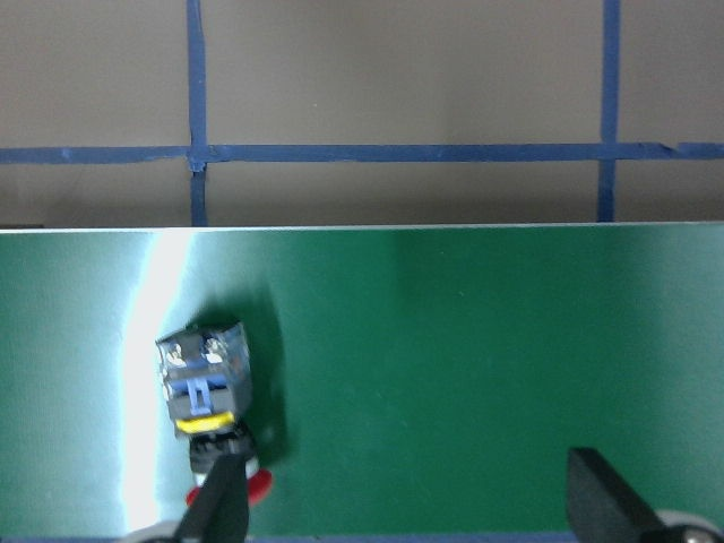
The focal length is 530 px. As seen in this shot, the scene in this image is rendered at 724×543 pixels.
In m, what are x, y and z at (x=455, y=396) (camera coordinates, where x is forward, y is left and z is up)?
(0.254, -0.044, -0.060)

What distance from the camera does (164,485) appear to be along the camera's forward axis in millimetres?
258

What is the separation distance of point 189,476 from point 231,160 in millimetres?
176

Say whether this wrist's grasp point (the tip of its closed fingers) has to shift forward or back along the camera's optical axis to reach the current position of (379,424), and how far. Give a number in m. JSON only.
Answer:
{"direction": "forward", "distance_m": 0.094}

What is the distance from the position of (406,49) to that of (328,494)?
247mm

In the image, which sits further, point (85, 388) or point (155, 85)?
point (155, 85)

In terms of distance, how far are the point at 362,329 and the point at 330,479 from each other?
0.244 feet

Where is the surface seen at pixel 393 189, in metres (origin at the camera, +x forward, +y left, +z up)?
(0.314, -0.017, 0.049)

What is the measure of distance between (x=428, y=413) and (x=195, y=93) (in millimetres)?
223

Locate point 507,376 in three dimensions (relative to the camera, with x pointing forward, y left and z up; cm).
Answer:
(25.3, -6.9, -5.0)

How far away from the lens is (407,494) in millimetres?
255

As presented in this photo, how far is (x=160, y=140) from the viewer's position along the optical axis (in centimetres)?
31.1

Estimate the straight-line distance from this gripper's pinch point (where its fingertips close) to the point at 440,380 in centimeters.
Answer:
9.7

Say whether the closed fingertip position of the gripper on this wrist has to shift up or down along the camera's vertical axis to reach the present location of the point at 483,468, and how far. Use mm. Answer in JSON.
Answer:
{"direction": "down", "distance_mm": 38}

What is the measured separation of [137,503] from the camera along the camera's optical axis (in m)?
0.259

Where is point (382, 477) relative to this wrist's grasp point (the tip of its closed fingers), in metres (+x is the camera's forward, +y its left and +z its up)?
(0.095, 0.003, -0.042)

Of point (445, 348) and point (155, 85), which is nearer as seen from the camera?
point (445, 348)

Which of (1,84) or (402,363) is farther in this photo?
(1,84)

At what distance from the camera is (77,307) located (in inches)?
9.99

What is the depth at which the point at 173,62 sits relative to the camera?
30.7 cm

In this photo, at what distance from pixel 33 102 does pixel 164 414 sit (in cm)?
20.2

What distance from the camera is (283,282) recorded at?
0.252 metres

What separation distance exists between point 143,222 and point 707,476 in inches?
13.10

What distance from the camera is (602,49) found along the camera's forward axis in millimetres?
306

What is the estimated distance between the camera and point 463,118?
0.310 m
